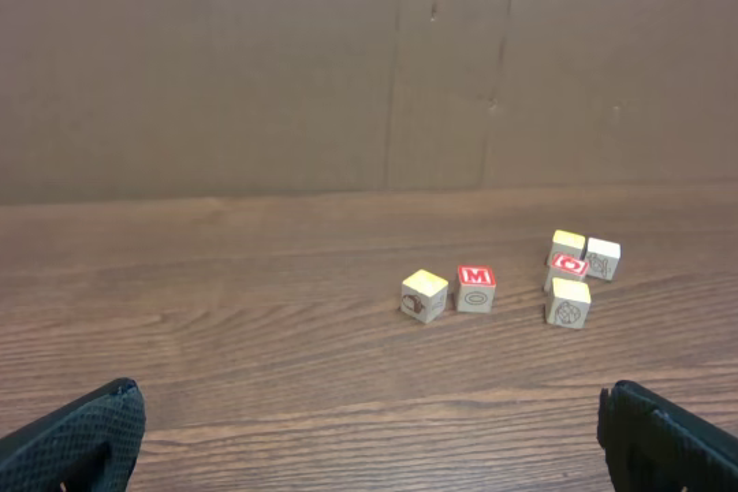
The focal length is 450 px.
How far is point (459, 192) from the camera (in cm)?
64.5
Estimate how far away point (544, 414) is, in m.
0.304
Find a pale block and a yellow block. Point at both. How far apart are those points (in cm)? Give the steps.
Pale block: at (604, 252), depth ~ 44.7 cm
Yellow block: at (425, 282), depth ~ 38.5 cm
Difference across the image ~ 19.1 cm
Depth difference = 44.7 - 38.5 = 6.2 cm
Total distance = sqrt(difference across the image**2 + depth difference**2) = sqrt(19.1**2 + 6.2**2) = 20.1 cm
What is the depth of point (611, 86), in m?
0.630
